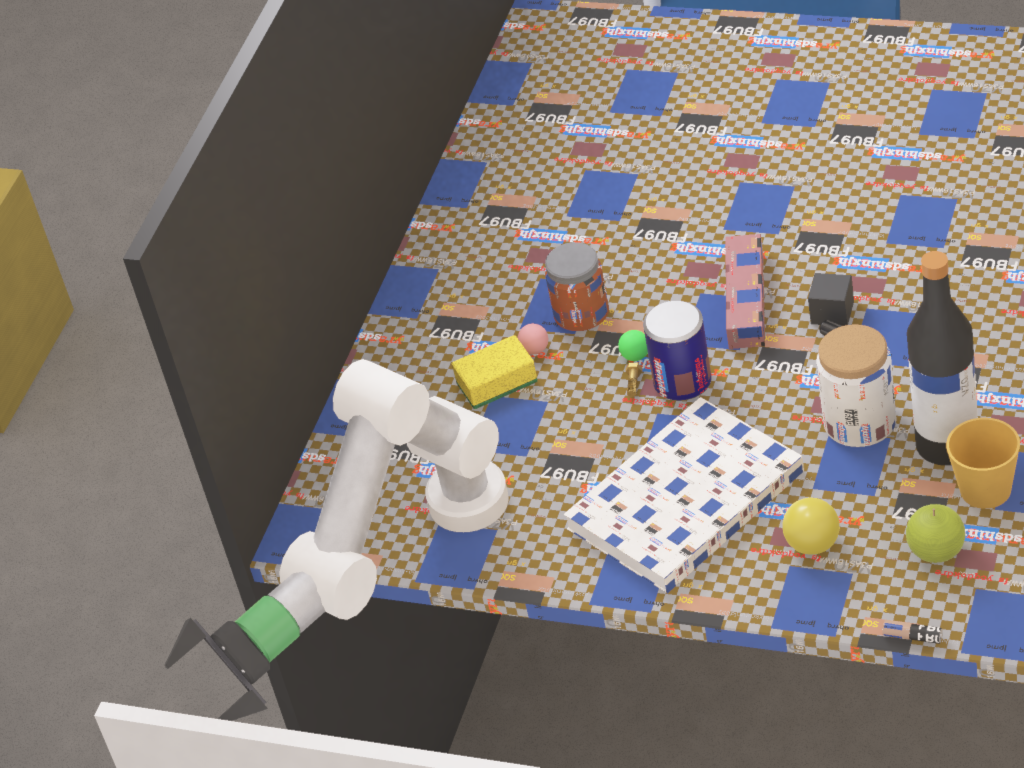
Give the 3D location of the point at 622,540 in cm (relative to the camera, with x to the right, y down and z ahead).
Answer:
(13.1, 18.5, 326.4)

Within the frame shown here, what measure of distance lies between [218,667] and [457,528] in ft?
3.633

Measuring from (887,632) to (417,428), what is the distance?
22.93 inches

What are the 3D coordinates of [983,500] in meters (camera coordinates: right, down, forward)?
(0.553, 0.137, 3.232)

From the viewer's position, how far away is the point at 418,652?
13.051 ft

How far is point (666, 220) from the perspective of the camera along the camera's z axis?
3695mm

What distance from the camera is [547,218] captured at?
3.736 meters

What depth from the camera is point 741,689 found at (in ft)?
13.599

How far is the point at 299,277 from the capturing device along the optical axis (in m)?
3.426

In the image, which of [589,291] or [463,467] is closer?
[463,467]

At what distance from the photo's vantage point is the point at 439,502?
131.68 inches

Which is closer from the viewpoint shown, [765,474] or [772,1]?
[765,474]

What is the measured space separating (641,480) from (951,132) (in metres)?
0.749

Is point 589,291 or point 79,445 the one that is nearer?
point 589,291

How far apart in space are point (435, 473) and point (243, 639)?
1.360 feet

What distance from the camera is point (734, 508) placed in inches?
128.82

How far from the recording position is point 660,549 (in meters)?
3.245
